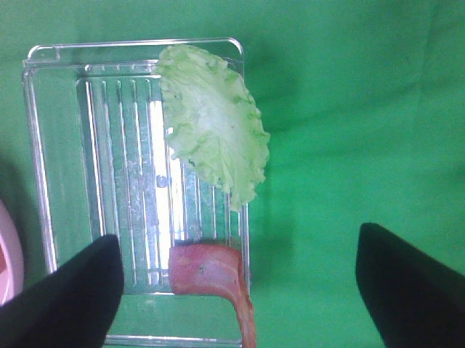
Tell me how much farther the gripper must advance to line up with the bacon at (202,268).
132 mm
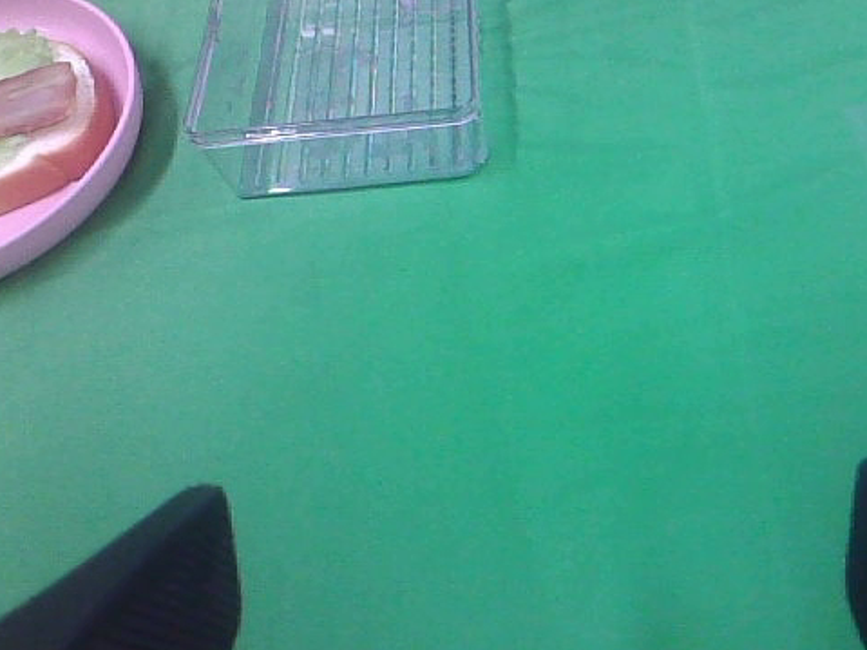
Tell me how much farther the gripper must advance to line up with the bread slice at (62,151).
340 mm
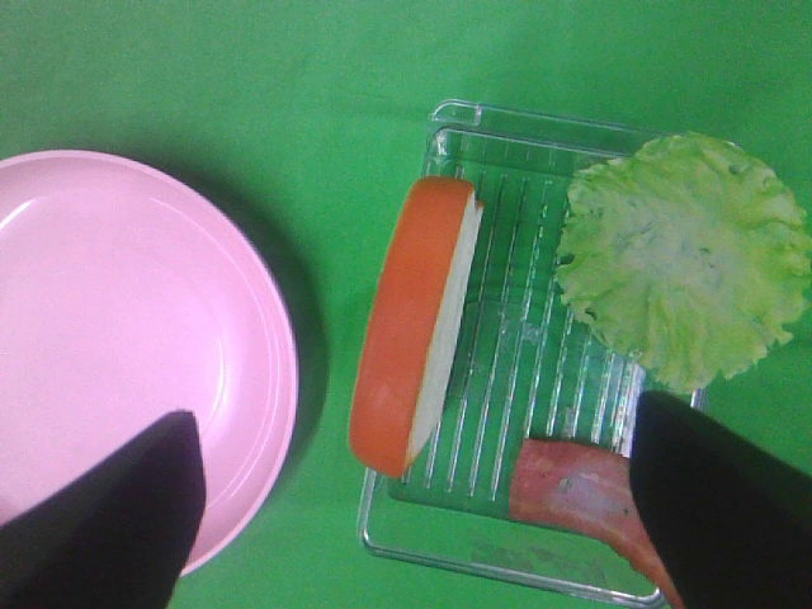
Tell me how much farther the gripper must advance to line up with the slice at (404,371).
65 mm
